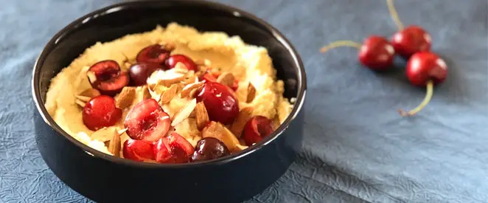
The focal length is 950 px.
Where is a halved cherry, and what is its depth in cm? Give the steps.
Pixel: (147, 121)
Opposite edges: (124, 123), (169, 119)
Size in pixels = √((169 - 124)² + (123 - 119)²) = 45 px
Physical size ≈ 2.2 cm
Depth = focal length × physical size / size in pixels = 950 × 2.2 / 45 = 46.4 cm
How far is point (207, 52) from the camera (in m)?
0.52
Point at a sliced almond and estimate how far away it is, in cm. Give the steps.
Pixel: (222, 135)
Opposite edges: (206, 126), (239, 148)
Size in pixels = √((239 - 206)² + (148 - 126)²) = 40 px
Physical size ≈ 1.9 cm
Depth = focal length × physical size / size in pixels = 950 × 1.9 / 40 = 45.1 cm
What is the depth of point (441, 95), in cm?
55.2
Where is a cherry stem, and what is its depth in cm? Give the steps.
Pixel: (340, 44)
Opposite edges: (320, 49), (360, 43)
Size in pixels = √((360 - 320)² + (49 - 43)²) = 40 px
Physical size ≈ 2.4 cm
Depth = focal length × physical size / size in pixels = 950 × 2.4 / 40 = 57.0 cm
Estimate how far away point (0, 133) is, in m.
0.49
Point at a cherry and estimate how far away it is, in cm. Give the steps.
Pixel: (424, 75)
Opposite edges: (413, 114), (431, 52)
Size in pixels = √((431 - 413)² + (114 - 52)²) = 65 px
Physical size ≈ 3.7 cm
Depth = focal length × physical size / size in pixels = 950 × 3.7 / 65 = 54.1 cm
